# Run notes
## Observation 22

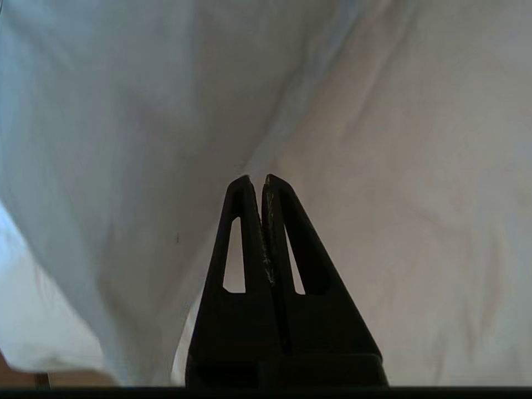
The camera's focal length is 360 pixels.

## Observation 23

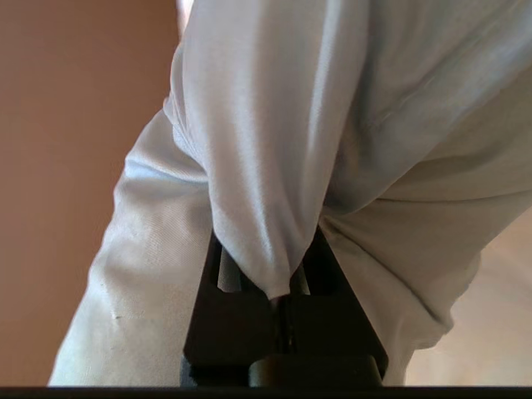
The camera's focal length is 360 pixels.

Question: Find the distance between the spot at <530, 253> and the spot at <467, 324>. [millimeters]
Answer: 82 millimetres

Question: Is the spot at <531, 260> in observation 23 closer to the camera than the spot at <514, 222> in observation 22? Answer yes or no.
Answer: no

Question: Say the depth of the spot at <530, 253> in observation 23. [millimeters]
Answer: 314 millimetres

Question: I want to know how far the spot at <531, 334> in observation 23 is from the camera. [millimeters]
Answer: 310 millimetres

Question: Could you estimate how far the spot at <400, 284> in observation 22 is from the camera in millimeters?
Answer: 294 millimetres

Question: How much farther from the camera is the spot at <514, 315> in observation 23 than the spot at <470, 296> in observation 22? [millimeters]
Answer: 42 millimetres

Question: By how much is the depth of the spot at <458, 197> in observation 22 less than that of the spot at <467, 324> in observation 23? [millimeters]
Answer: 65 millimetres

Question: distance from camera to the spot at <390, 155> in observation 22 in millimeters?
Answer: 296 millimetres

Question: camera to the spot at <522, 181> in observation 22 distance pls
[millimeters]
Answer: 264 millimetres

